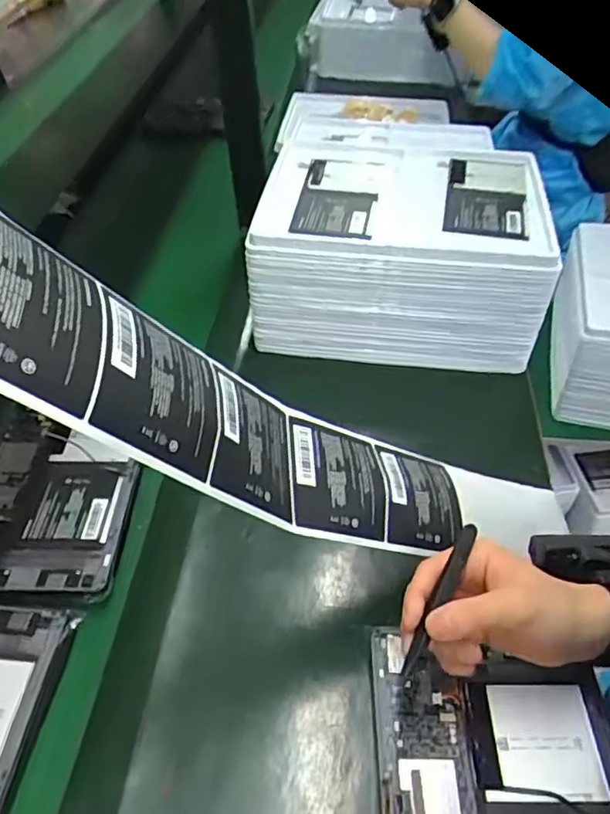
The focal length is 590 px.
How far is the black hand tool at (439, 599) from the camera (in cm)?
37.8
